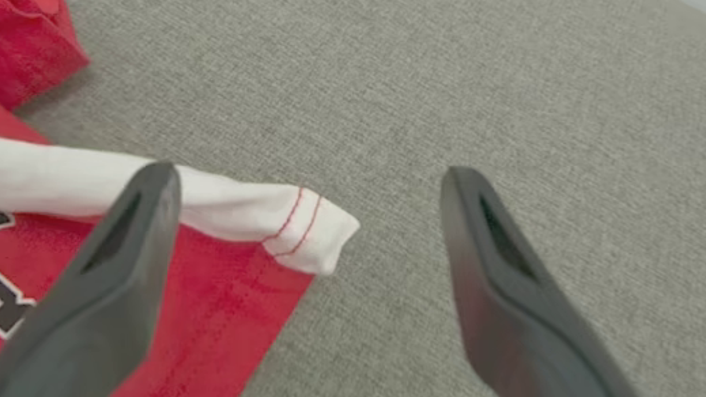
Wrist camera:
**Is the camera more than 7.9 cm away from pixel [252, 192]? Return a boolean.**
True

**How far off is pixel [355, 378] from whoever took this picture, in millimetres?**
185 mm.

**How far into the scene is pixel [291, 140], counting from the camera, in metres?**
0.214 m.

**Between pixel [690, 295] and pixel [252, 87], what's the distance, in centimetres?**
16.0 cm.

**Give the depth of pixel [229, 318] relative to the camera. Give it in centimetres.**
17.8 cm.

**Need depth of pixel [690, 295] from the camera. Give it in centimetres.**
23.3 cm.

